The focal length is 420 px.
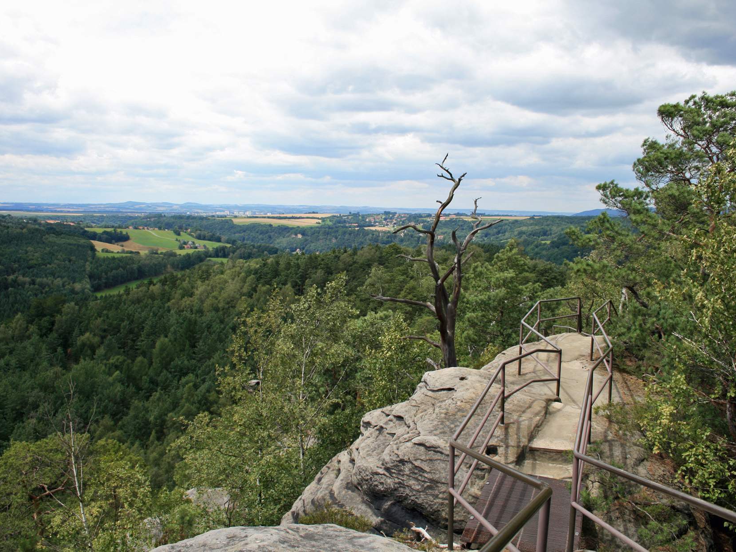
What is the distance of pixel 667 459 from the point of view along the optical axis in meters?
7.77

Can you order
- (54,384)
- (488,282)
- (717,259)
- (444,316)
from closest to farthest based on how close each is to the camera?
(717,259)
(444,316)
(488,282)
(54,384)

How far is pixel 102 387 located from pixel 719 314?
3262 inches

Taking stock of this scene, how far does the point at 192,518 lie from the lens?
14330 mm

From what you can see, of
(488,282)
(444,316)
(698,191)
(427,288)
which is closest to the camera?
(698,191)

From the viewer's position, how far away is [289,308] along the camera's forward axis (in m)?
21.3

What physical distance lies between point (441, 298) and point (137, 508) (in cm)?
1416

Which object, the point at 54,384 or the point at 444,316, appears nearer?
the point at 444,316

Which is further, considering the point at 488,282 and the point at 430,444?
the point at 488,282

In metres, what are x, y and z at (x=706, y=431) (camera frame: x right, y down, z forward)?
(5.26, 2.42, 6.67)

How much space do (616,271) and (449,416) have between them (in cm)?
899

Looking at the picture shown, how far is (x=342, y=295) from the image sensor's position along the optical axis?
75.5 ft

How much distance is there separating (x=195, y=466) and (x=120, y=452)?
892 inches

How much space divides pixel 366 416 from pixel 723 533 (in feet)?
25.4

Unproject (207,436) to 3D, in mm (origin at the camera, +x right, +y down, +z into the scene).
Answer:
(-6674, 6707, 17468)

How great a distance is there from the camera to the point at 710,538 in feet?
21.6

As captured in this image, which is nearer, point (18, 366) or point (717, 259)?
point (717, 259)

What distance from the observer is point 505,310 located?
79.5ft

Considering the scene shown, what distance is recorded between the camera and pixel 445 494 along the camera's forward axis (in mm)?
7870

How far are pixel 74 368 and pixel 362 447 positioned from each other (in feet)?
271

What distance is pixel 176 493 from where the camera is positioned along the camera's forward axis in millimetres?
17551

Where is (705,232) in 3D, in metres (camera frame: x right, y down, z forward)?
(7.71, -0.99, 9.80)

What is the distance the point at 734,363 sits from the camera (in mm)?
7221
